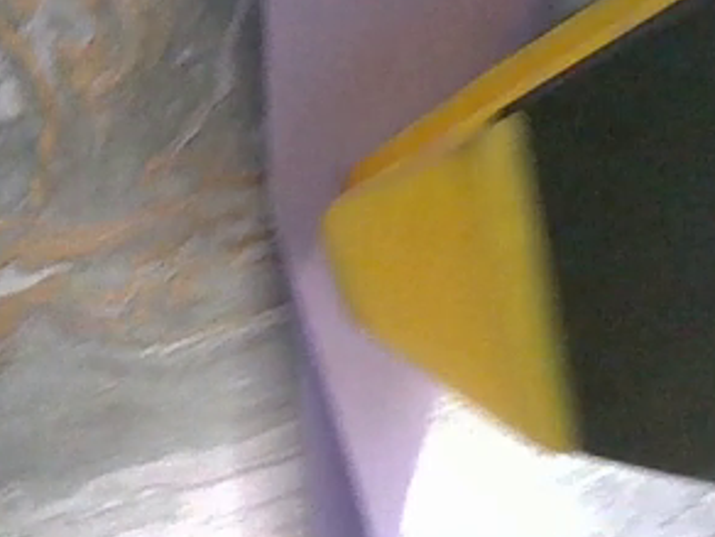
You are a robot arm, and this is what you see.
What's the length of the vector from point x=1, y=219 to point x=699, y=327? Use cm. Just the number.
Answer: 8.2
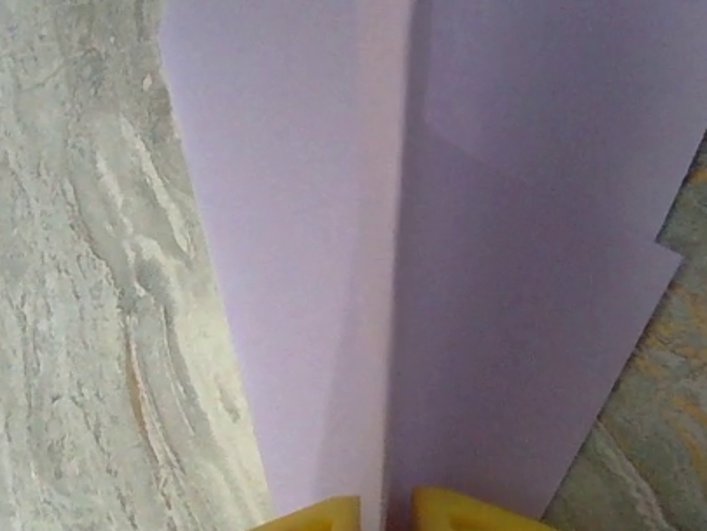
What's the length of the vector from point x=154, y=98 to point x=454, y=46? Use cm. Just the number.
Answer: 6.3
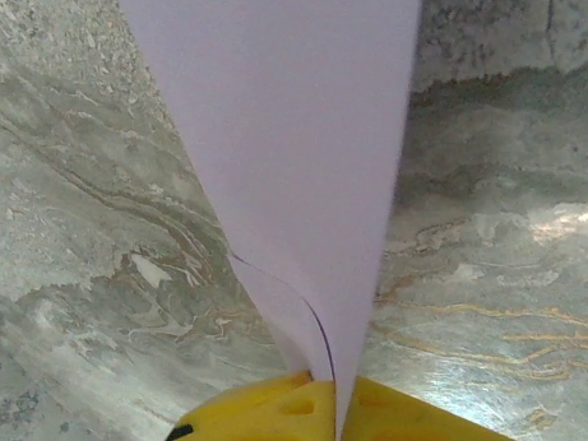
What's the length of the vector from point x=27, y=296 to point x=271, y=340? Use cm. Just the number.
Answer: 24.8
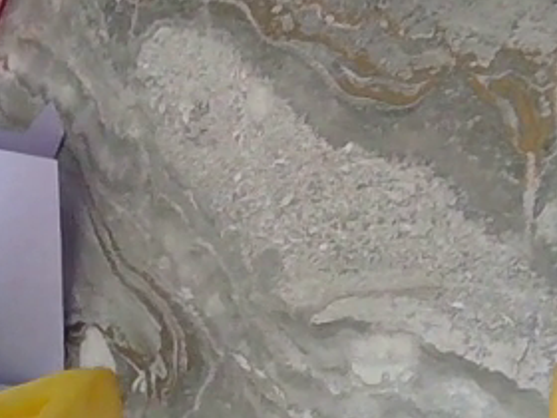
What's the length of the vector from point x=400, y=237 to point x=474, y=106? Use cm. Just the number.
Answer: 4.5
